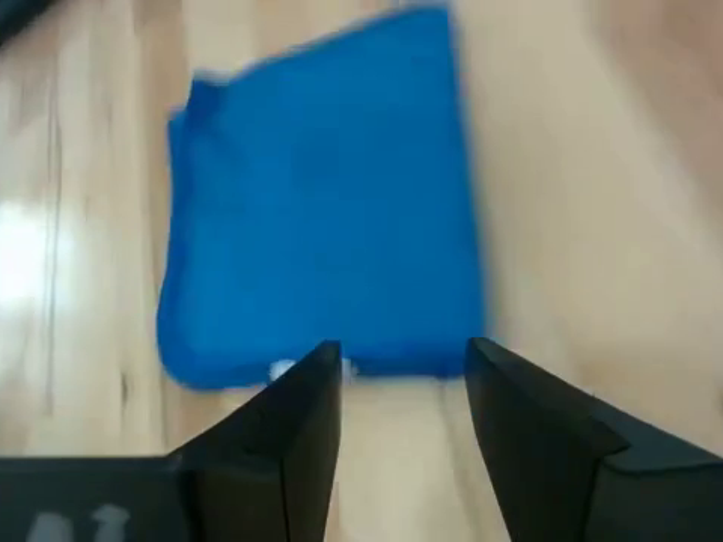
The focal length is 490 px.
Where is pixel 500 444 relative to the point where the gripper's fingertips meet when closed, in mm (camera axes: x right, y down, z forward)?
(16, 10, -24)

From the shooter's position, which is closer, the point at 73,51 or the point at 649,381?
the point at 649,381

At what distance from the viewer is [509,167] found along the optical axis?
17.0 centimetres

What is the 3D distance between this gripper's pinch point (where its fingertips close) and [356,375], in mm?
66

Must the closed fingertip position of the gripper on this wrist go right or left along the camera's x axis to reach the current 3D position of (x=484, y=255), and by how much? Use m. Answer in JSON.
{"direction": "right", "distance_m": 0.033}

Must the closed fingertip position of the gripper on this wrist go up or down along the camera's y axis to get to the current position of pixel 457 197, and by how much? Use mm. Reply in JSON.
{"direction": "up", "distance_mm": 46}

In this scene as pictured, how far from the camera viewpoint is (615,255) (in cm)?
14.8

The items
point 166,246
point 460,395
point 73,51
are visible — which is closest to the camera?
point 460,395

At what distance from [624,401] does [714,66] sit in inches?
4.18

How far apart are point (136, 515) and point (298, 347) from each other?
0.149 metres

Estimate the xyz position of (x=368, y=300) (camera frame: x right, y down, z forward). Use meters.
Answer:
(0.002, 0.011, 0.178)

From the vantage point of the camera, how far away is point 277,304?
194 millimetres

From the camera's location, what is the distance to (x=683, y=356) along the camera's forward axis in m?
0.133

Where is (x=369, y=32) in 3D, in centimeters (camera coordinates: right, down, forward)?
(0.3, -10.4, 21.3)

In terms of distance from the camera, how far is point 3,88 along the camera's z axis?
36.8 centimetres

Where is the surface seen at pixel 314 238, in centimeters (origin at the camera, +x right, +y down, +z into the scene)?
(-1.9, -1.3, 19.6)

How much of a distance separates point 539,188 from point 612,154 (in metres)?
0.024

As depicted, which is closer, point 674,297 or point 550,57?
point 674,297

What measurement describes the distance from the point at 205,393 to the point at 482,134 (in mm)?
150

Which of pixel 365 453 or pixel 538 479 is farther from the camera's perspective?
pixel 365 453

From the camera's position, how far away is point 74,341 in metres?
0.248

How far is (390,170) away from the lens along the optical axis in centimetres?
18.9

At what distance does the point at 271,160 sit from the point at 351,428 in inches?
4.73

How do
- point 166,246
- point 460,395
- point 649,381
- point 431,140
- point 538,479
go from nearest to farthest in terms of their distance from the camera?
point 538,479 → point 649,381 → point 460,395 → point 431,140 → point 166,246

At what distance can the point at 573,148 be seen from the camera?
162 millimetres

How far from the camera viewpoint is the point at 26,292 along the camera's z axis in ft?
0.916

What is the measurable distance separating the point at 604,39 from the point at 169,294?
201 mm
